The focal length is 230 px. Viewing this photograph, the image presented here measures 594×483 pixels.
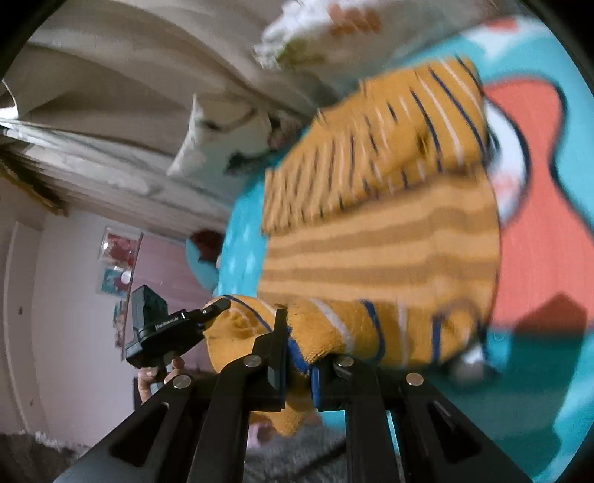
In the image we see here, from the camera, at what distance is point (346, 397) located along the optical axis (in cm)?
6.2

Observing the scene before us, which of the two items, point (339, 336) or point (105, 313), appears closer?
point (339, 336)

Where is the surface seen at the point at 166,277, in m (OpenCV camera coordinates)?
(-1.258, 0.213, 2.009)

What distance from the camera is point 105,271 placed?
79.09 inches

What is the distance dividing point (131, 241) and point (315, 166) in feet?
8.689

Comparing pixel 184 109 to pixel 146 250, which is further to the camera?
pixel 146 250

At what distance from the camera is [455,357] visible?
0.132 meters

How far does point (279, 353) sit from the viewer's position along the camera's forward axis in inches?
3.33

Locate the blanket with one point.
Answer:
[427,241]

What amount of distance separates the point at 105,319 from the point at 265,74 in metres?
2.859

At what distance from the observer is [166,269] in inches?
79.58

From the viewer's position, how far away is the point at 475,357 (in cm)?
11.7

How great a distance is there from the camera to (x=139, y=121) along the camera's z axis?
1.564ft

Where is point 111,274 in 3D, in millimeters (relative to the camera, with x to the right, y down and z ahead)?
(-2121, 212, 2036)

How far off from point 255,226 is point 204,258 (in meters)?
1.049

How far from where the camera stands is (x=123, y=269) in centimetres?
210.2

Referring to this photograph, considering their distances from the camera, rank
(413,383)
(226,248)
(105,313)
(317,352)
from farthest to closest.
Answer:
(105,313) → (226,248) → (317,352) → (413,383)

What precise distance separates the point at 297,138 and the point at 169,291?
204.1 cm
